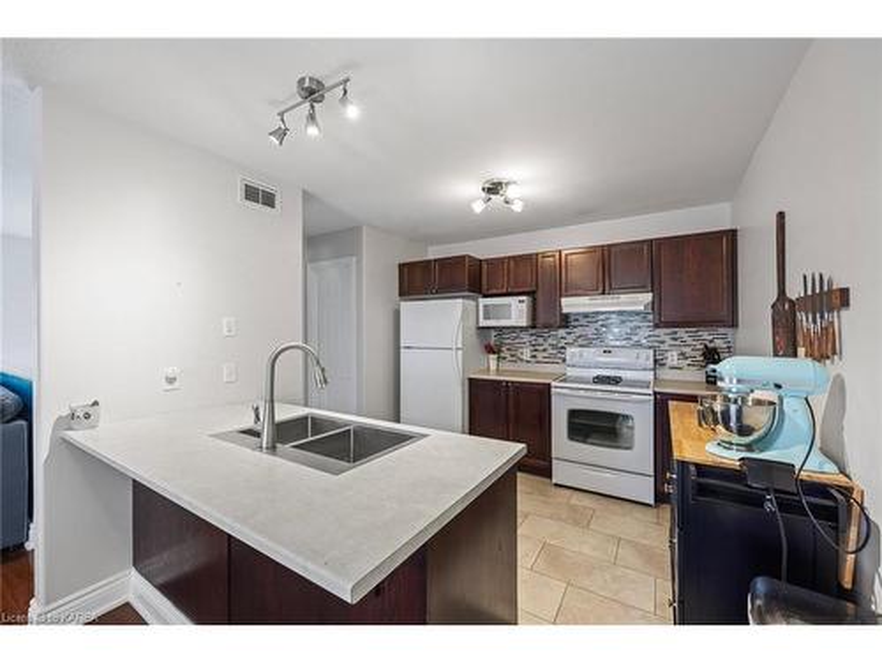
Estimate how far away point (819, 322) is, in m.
1.18
